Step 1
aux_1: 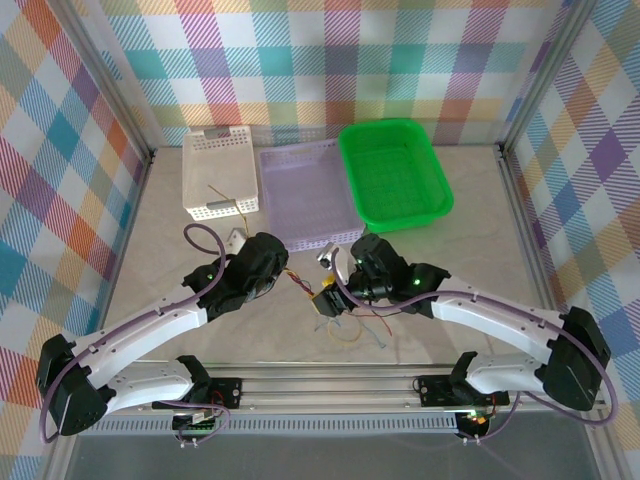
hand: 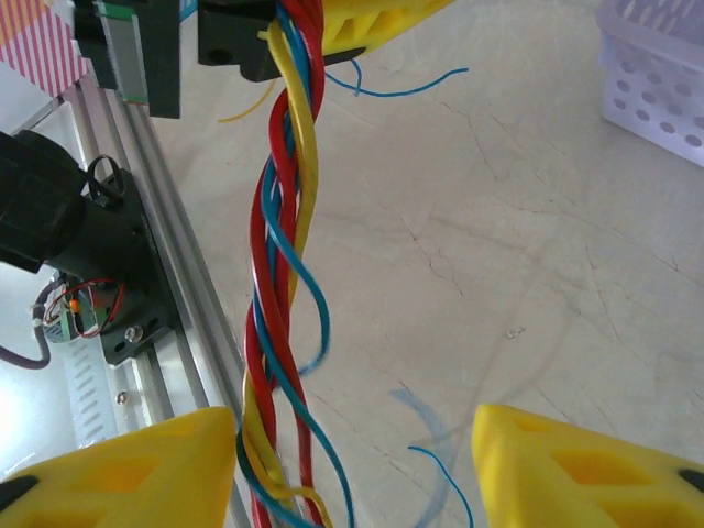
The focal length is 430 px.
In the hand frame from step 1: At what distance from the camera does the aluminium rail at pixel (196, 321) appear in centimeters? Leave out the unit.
33.8
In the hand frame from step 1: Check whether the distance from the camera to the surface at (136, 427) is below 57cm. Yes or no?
yes
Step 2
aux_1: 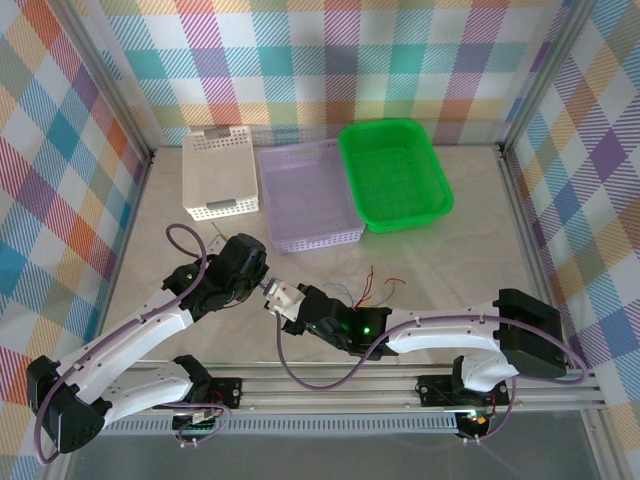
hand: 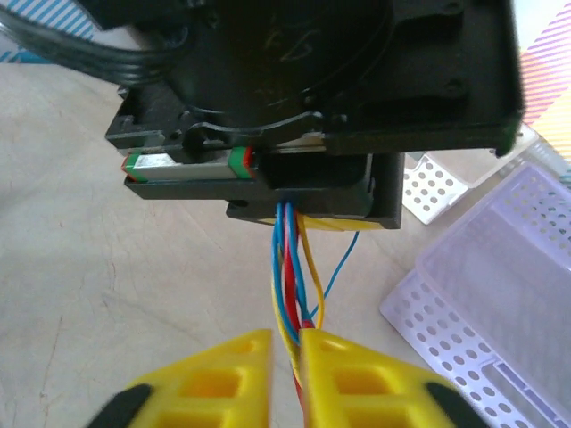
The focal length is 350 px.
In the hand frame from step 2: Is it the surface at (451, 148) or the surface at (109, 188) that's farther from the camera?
surface at (109, 188)
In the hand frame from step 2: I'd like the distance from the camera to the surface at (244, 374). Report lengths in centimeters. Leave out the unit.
6.9
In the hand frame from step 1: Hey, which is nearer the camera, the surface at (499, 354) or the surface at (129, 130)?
surface at (499, 354)
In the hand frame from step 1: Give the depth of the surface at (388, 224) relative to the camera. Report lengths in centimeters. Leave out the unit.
30.8
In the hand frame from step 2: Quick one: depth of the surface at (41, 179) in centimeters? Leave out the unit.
31.9
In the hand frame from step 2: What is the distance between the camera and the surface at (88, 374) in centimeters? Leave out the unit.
23.4
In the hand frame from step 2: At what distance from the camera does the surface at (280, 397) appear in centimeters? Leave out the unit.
26.2
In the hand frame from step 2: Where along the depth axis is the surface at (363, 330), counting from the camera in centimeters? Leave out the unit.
32.2
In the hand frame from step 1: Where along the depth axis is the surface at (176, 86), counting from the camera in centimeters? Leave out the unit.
10.8
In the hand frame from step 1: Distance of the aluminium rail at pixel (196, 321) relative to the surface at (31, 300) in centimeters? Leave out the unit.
21.5
